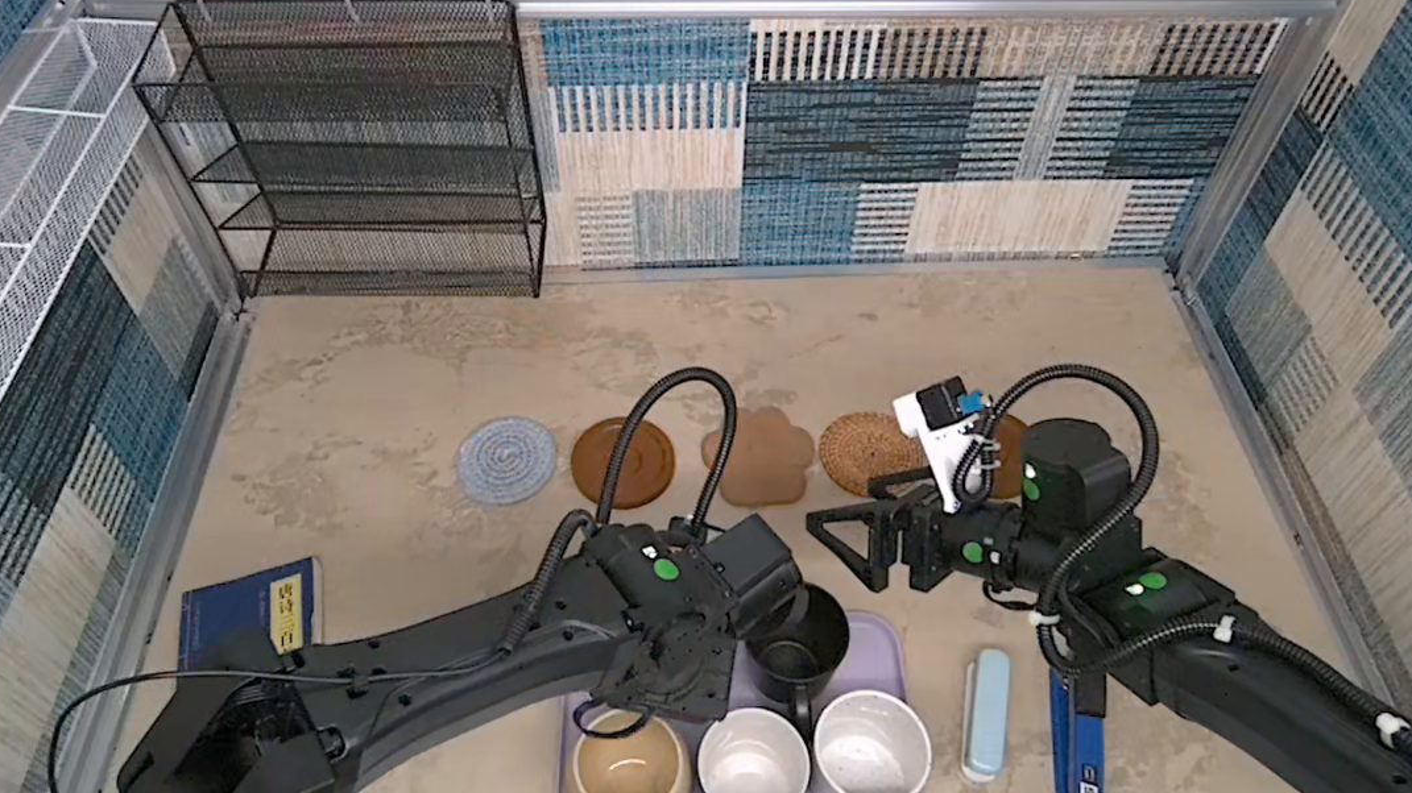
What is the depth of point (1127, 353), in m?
1.147
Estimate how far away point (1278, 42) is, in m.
1.032
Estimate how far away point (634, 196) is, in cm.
118.3
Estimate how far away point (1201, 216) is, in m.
1.197
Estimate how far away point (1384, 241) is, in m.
0.928
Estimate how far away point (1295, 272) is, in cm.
106.1
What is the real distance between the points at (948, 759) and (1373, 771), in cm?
41.7
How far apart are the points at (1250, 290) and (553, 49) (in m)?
0.831
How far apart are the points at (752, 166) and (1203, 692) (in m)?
0.752
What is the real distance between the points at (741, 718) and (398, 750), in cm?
38.6
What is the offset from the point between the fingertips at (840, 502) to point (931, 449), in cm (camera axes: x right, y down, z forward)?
5.3, -4.9, -7.9
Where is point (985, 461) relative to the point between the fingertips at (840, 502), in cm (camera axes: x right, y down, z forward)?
9.0, -4.1, -8.7
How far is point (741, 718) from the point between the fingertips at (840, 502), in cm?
19.0
